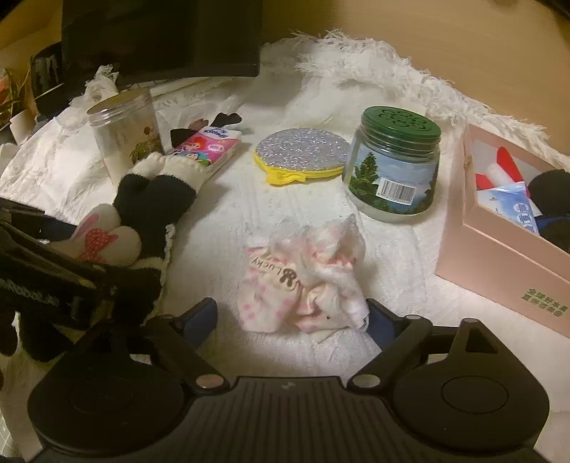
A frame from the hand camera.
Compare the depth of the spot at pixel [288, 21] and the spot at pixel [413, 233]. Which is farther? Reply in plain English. Depth comparison of the spot at pixel [288, 21] and the spot at pixel [413, 233]: the farther is the spot at pixel [288, 21].
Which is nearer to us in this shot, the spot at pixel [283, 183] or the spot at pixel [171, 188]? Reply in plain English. Of the spot at pixel [283, 183] and the spot at pixel [171, 188], nearest the camera position is the spot at pixel [171, 188].
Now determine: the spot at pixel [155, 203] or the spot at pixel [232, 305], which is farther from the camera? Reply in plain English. Of the pair the spot at pixel [155, 203] and the spot at pixel [232, 305], the one farther out is the spot at pixel [155, 203].
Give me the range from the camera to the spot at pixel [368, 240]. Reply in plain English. The z-distance from the camera to the spot at pixel [368, 240] is 0.199 m.
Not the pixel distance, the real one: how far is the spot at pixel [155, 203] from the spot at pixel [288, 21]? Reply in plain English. The real-world distance between the spot at pixel [155, 203] and the spot at pixel [288, 21] is approximately 0.354 m.
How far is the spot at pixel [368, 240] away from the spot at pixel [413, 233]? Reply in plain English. The spot at pixel [368, 240] and the spot at pixel [413, 233] sit about 0.042 m from each other.
